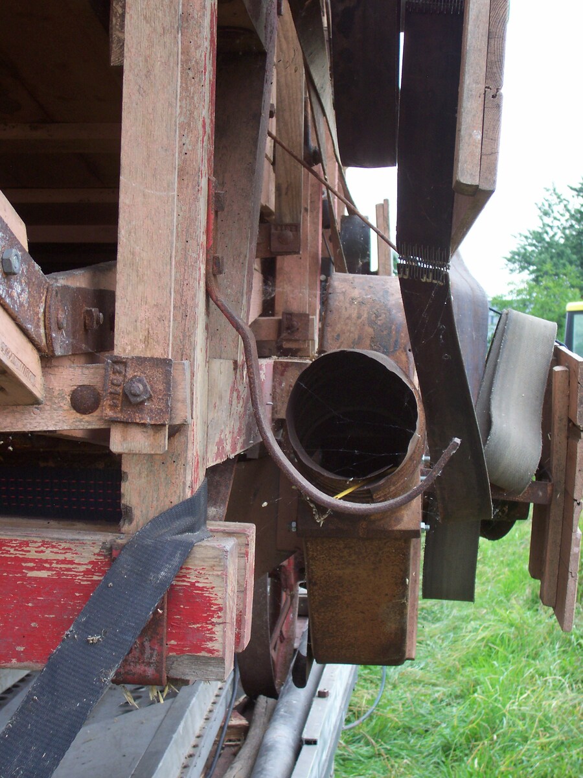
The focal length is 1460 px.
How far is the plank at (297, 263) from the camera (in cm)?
262.0
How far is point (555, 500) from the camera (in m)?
2.17
